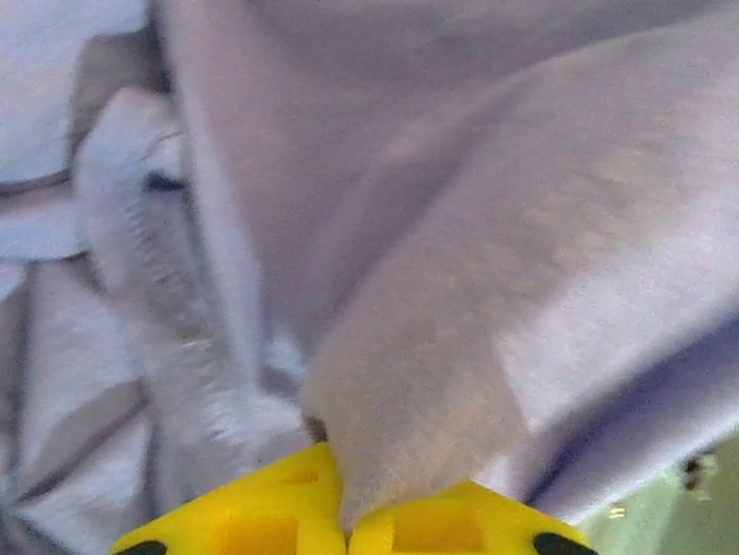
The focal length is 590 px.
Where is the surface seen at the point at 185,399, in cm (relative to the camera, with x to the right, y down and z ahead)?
(-5.8, 3.8, 18.4)

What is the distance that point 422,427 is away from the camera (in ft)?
0.239

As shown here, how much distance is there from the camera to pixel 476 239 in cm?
8.0

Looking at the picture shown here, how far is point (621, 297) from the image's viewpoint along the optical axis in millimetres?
71

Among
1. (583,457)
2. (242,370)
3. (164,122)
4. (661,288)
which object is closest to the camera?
(661,288)

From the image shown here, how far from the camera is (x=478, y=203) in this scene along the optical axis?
0.083 m

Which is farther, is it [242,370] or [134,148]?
[242,370]

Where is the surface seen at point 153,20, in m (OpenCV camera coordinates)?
(-0.065, -0.077, 0.171)

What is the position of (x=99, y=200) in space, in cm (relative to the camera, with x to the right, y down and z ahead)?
(-8.3, -2.4, 17.6)

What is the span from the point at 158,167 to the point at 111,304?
45mm

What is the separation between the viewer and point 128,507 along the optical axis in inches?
6.89

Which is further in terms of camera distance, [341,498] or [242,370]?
[242,370]

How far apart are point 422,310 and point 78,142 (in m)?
0.137

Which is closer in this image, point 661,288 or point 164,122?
point 661,288

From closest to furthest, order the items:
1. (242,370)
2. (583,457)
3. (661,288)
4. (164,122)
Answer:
1. (661,288)
2. (583,457)
3. (164,122)
4. (242,370)

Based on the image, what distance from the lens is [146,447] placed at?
0.180 meters

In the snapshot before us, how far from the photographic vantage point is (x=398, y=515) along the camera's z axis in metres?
0.071

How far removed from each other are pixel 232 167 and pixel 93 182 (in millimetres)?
46

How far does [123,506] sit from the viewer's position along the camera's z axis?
0.174 meters

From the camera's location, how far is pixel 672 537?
433 mm

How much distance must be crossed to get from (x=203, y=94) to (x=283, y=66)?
0.025 m

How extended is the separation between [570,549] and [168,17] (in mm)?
162

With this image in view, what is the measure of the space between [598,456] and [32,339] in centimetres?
15.5
